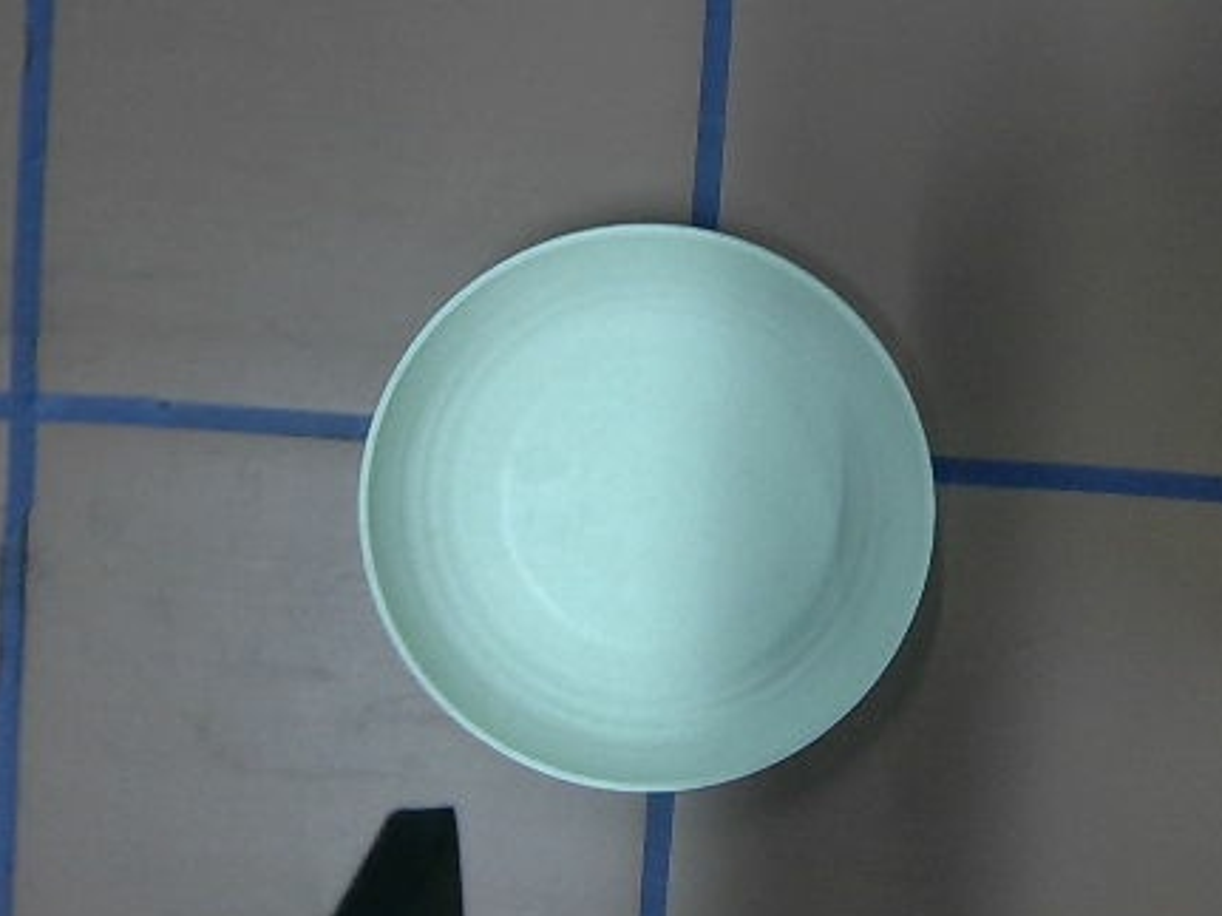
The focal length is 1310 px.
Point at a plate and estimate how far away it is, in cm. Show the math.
Location: (645, 486)
Opposite edges: (361, 507), (934, 507)
Size in pixels = 934 − 361 = 573 px
Real size ≈ 20.1 cm
Distance = focal length × real size / size in pixels = 1310 × 20.1 / 573 = 46.0 cm
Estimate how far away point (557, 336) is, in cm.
47.7
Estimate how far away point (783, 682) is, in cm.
47.9
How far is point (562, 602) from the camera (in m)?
0.483
